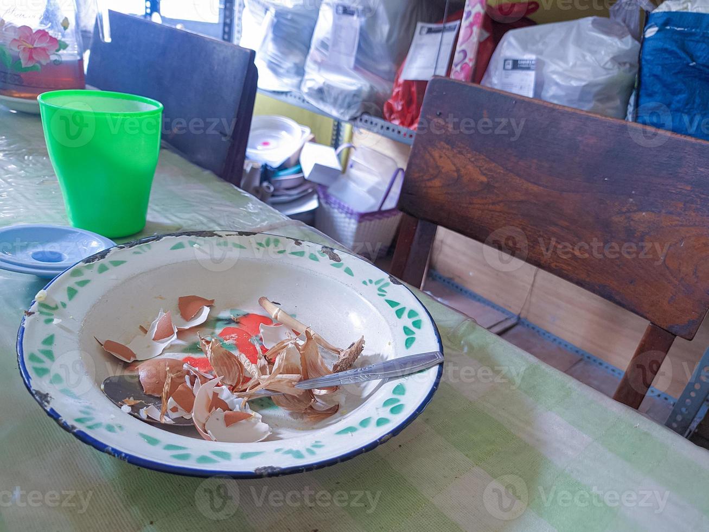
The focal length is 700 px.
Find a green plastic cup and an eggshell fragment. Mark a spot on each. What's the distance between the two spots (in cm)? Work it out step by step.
Green plastic cup: at (103, 155), depth ≈ 48.7 cm
Eggshell fragment: at (226, 415), depth ≈ 36.3 cm
Offset across the image ≈ 18.8 cm
Depth offset = 48.7 - 36.3 = 12.4 cm
Total distance = √(offset across the image² + depth offset²) = √(18.8² + 12.4²) = 22.5 cm
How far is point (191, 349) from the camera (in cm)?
42.2
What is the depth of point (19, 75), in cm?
67.2
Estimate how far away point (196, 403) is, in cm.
36.1
